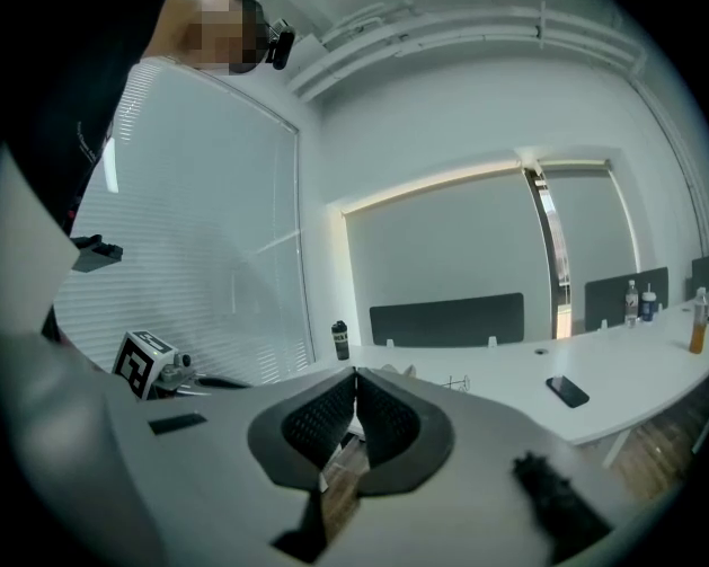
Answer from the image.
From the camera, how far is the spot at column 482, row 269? approx. 84.5 cm
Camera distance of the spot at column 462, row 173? approx. 87.3 cm
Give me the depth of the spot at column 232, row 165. approx. 63.1 cm
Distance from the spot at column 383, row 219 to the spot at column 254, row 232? approx. 83.0 cm
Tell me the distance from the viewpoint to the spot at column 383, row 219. approx. 115.0 cm
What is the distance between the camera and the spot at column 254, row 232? approx. 73.3 cm
